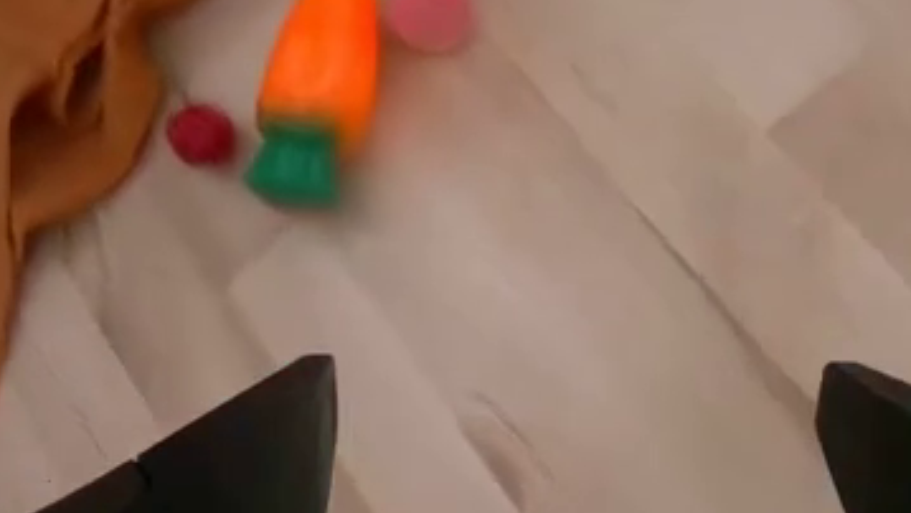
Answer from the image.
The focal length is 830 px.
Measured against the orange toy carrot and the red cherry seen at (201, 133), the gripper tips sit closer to the orange toy carrot.
